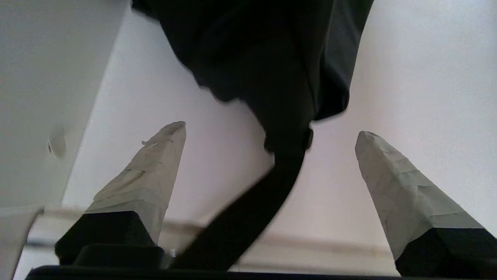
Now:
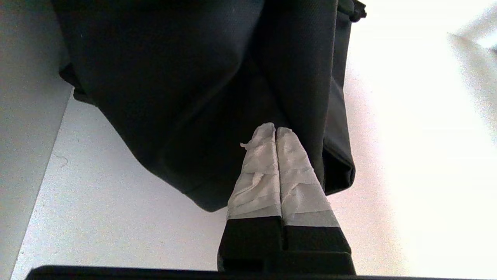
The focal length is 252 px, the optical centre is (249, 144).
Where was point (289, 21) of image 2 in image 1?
out of view
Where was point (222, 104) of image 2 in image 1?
[247, 24]
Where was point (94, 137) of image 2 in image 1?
[143, 48]
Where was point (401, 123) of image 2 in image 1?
[415, 83]
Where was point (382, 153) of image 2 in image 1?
[387, 106]
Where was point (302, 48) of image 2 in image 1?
out of view
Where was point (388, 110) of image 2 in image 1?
[405, 69]
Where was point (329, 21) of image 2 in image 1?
out of view
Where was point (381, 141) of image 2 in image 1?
[389, 95]
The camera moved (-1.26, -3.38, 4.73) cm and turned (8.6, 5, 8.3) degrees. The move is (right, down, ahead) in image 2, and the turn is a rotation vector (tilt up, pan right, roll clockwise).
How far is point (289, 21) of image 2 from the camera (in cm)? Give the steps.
Match in image 1: out of view, so can't triangulate
Depth ≈ 12.5 cm
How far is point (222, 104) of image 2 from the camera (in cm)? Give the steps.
Match in image 1: (247, 24)
Lens distortion: small
Corrected for the turn = (247, 24) rotated by (-8.6, -5, -8.3) degrees = (212, 70)
Parallax in y = 70 - 104 = -34 px
Pixels from centre = 70 - 144 = -74 px
Depth = (focal length · move down - pixels from centre · move ahead) / parallax = (252 · (-3.38) - (-74) · 4.73) / (-34) = (-851.76 - (-350.02)) / (-34) = -501.74 / (-34) = 14.8 cm
